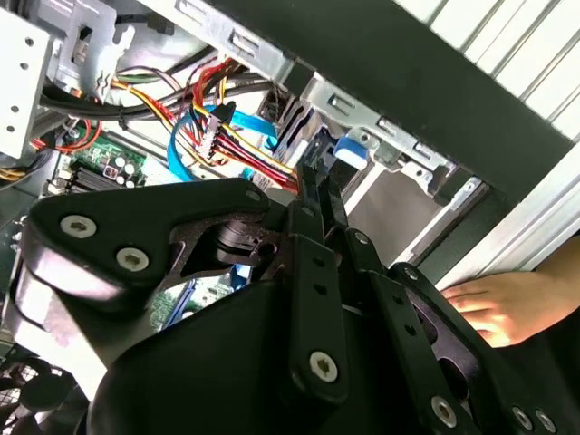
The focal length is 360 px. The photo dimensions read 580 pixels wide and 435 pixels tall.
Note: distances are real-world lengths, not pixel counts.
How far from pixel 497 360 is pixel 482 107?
0.105 meters

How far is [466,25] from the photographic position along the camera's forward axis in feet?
0.972

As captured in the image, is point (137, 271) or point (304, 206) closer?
point (137, 271)

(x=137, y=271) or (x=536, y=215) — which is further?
(x=536, y=215)

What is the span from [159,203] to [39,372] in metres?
0.363

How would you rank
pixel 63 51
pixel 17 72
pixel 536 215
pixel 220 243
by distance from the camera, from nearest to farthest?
pixel 220 243 < pixel 17 72 < pixel 63 51 < pixel 536 215

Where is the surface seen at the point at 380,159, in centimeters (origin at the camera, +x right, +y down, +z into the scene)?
(4.7, -2.9, 18.4)

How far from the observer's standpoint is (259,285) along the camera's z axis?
90mm

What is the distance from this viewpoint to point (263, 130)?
21.8cm

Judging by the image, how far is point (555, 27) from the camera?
0.300 metres

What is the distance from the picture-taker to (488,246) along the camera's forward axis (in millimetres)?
413

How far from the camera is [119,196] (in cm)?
8.4

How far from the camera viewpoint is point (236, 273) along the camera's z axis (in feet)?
0.683

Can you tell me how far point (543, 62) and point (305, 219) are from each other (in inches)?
12.73

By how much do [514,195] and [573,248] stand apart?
1.229 feet

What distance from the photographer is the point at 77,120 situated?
285 mm

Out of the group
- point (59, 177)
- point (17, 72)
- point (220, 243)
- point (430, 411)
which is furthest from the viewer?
point (59, 177)

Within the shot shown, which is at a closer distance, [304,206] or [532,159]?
[304,206]

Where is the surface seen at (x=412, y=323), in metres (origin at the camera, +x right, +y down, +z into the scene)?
(0.031, 0.027, 0.089)

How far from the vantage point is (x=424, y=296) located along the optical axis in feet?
0.374

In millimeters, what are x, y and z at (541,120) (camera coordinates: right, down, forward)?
(111, -42, 156)

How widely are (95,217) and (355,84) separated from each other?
0.365 ft

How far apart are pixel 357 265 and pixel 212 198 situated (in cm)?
4.9
